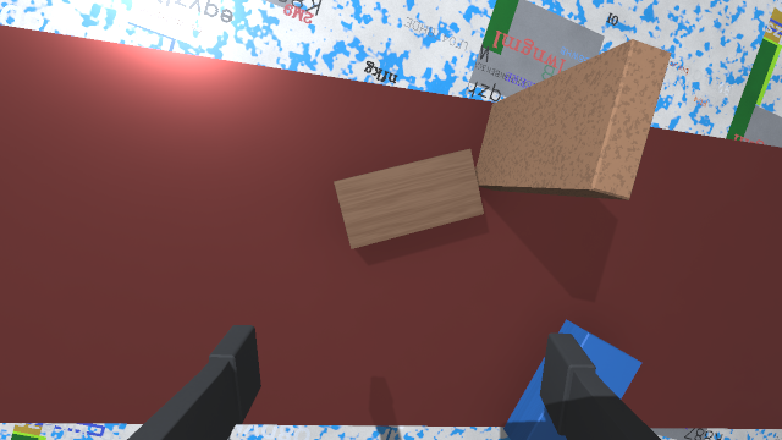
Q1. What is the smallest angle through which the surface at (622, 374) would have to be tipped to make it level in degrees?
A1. 0

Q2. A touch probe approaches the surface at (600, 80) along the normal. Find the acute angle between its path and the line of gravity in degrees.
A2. 90

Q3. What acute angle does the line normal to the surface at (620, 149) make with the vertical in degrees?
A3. 0

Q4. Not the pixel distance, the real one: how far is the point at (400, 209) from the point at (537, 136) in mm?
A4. 85

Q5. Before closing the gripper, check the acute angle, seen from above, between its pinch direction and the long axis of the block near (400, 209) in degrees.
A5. 14

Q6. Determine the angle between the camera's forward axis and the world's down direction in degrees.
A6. 11

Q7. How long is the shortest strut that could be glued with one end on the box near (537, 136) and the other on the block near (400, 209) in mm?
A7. 5

